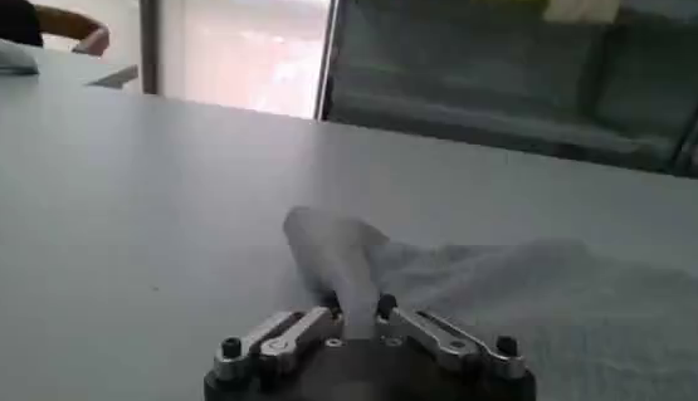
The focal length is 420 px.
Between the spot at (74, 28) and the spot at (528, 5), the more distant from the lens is the spot at (74, 28).
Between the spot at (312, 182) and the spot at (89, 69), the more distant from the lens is the spot at (89, 69).
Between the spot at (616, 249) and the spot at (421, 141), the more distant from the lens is the spot at (421, 141).
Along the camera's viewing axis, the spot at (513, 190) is 19.1 inches out.
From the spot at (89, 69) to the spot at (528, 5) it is 38.9 inches.
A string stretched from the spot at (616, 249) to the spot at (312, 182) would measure 11.4 inches.
